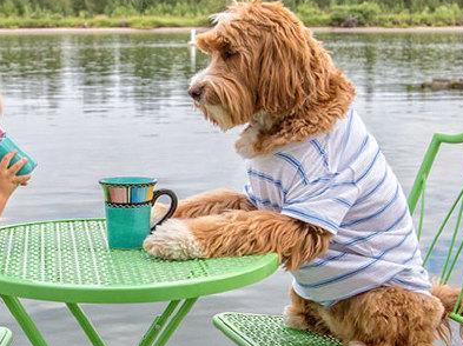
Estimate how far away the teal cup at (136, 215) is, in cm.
227.7
